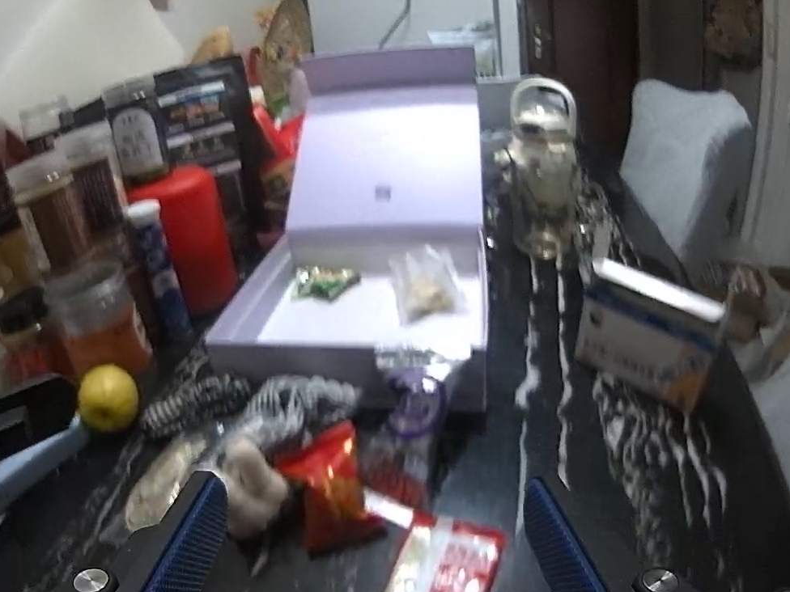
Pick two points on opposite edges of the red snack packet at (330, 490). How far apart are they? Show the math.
Actual size: about 6.6 cm
Endpoints: (311, 441), (351, 542)
Size in pixels = sqrt((351 - 311)^2 + (542 - 441)^2) = 109 px
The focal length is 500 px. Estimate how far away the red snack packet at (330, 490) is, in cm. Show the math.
Depth = focal length * actual size / size in pixels = 500 * 6.6 / 109 = 30.3 cm
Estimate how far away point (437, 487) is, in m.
0.32
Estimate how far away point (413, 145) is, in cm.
55.7
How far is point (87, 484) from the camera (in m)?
0.34
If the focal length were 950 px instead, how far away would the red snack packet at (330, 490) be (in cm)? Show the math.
Depth = focal length * actual size / size in pixels = 950 * 6.6 / 109 = 57.5 cm
